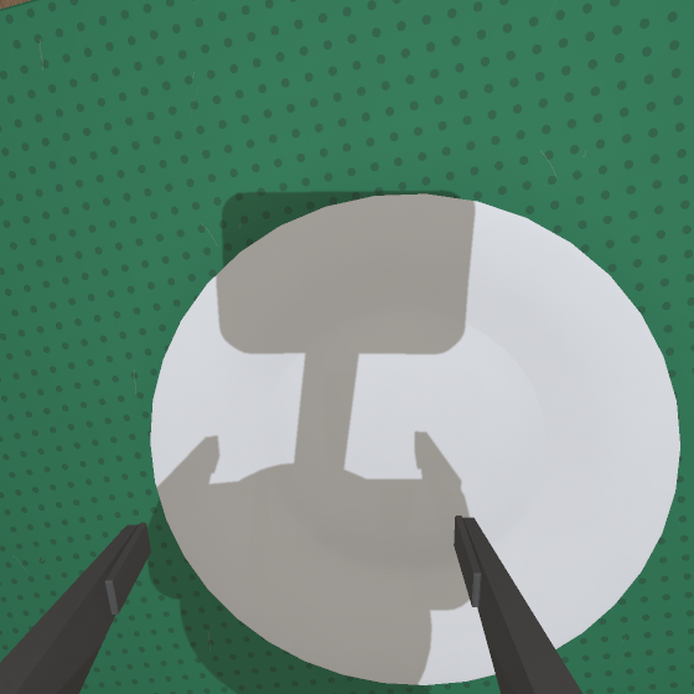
Would a 5.7 cm advance of the TCP along its approach vector fall short of pixel (341,371)? Write 1 for yes and 0 for no.
1
Would a 6.9 cm advance of the TCP along its approach vector fall short of the plate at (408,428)? Write 1 for yes and 0 for no.
1
Would a 9 cm advance of the TCP along its approach vector fall short of pixel (216,34)? Write 1 for yes and 0 for no.
1
